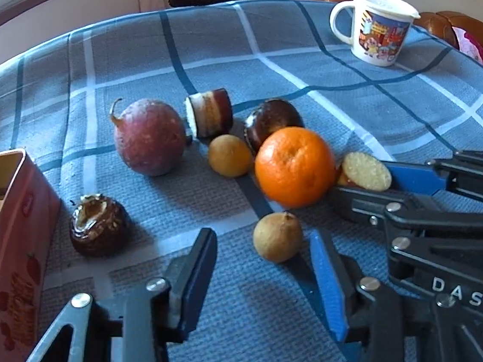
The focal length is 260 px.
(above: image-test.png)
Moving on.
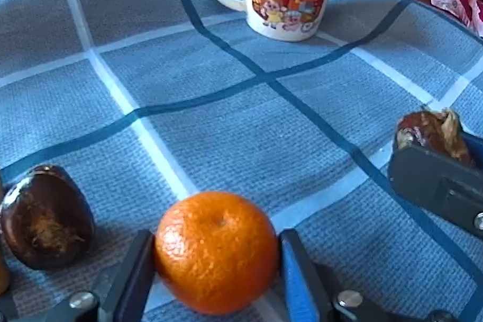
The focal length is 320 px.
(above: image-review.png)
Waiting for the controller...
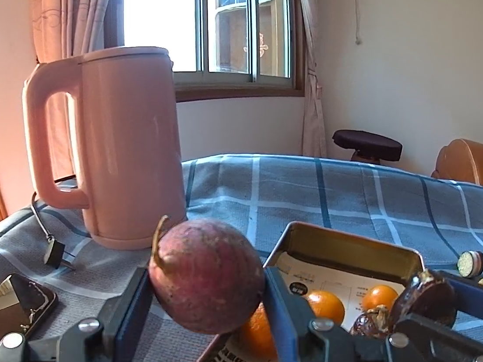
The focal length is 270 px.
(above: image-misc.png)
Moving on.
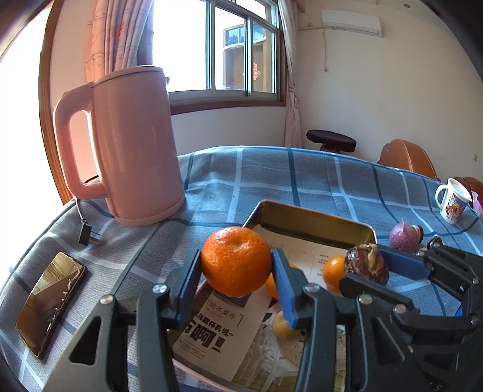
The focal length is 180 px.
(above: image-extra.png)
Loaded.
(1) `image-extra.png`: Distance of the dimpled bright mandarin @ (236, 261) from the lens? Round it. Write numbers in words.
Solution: ten centimetres
